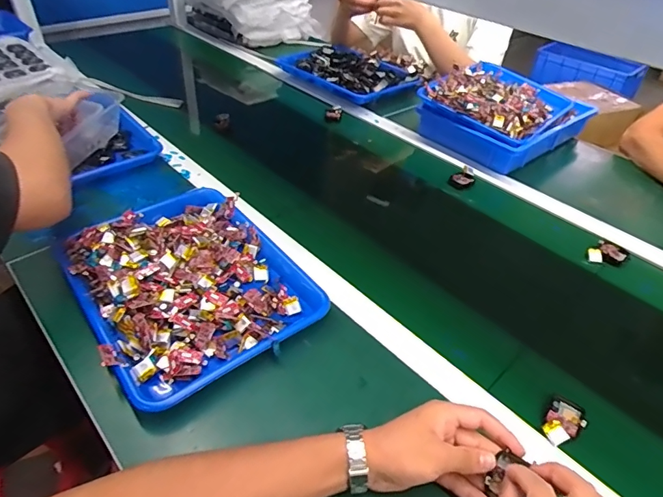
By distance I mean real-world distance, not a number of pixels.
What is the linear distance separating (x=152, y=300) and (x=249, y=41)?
998 mm

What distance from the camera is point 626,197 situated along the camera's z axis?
2.791ft

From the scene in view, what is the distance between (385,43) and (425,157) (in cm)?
59.8

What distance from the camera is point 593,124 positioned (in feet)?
7.062

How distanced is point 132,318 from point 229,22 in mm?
990

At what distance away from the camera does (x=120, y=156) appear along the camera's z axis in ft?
2.710

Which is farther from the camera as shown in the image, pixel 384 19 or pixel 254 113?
pixel 254 113

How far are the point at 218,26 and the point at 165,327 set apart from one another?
42.96 inches

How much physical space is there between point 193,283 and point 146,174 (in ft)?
1.027

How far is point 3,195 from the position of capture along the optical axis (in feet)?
1.580

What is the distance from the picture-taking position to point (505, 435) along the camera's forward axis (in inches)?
15.63

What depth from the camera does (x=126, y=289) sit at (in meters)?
0.549

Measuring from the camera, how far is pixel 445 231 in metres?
1.343

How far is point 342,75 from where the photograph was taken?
1086 mm

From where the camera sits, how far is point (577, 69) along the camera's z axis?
8.024ft

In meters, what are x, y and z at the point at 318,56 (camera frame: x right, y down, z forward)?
(-0.034, -0.488, 1.149)

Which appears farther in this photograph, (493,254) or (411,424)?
(493,254)

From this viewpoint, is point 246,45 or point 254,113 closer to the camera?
point 246,45

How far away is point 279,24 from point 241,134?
617 mm

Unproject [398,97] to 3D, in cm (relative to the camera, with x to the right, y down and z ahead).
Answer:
(16.3, -36.5, 109.0)

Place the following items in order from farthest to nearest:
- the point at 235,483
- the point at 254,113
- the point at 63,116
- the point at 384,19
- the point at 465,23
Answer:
the point at 254,113, the point at 465,23, the point at 384,19, the point at 63,116, the point at 235,483

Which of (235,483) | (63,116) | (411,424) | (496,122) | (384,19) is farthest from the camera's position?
(384,19)

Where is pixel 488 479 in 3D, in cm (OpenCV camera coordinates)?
(13.8, 20.3, 39.7)
